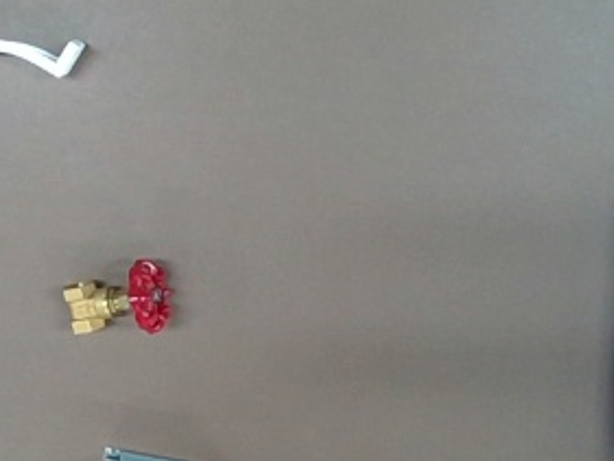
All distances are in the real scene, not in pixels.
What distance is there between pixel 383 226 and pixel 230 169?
0.381ft

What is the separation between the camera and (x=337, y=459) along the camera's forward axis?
641mm

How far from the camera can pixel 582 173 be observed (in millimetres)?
629

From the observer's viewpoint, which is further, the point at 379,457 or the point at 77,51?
the point at 379,457

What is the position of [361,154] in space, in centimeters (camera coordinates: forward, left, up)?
(61.2, -3.6, 5.3)

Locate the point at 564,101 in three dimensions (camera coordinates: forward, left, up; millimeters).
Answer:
(621, -174, 87)

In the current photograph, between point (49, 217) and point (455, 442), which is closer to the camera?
point (49, 217)

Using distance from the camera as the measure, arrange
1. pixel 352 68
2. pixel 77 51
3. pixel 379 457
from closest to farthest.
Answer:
pixel 77 51
pixel 352 68
pixel 379 457

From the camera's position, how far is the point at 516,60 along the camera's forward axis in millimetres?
614

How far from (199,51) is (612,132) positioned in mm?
291

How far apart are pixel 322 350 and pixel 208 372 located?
0.280 ft

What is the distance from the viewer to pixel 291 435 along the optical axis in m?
0.635

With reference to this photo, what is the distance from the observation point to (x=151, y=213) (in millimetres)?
604

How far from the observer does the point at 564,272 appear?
0.637 m

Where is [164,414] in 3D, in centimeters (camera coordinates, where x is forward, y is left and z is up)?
(62.4, 10.7, -13.8)

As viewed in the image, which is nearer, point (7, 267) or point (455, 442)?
point (7, 267)

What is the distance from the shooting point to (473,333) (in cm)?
63.7

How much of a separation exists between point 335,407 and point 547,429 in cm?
15.7

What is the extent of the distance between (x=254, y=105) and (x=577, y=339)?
11.37 inches

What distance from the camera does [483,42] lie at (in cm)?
61.0

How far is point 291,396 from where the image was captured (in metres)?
0.631

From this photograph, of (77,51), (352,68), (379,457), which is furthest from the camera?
(379,457)

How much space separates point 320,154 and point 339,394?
0.583ft
